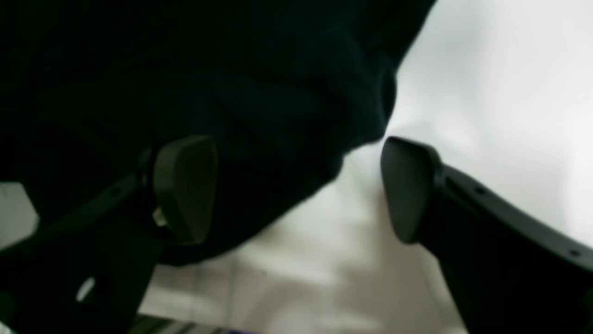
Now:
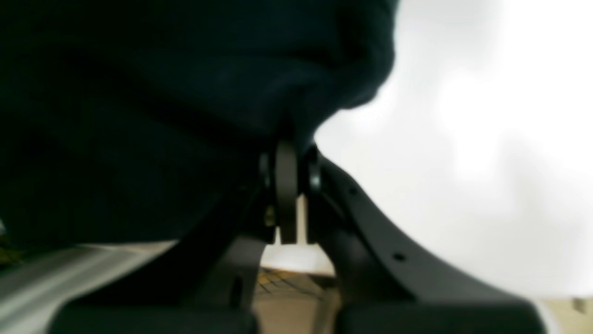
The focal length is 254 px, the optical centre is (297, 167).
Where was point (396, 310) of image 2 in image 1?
on the gripper
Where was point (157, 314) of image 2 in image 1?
on the gripper
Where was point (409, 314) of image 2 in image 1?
on the gripper
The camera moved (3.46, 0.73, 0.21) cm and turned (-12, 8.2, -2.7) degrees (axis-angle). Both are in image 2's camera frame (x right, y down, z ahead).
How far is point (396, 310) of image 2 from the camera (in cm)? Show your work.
Same point in image 1: it moves with the camera, so can't triangulate
Depth: about 3.8 cm
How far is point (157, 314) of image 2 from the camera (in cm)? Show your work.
Same point in image 1: it moves with the camera, so can't triangulate
Depth: about 3.9 cm
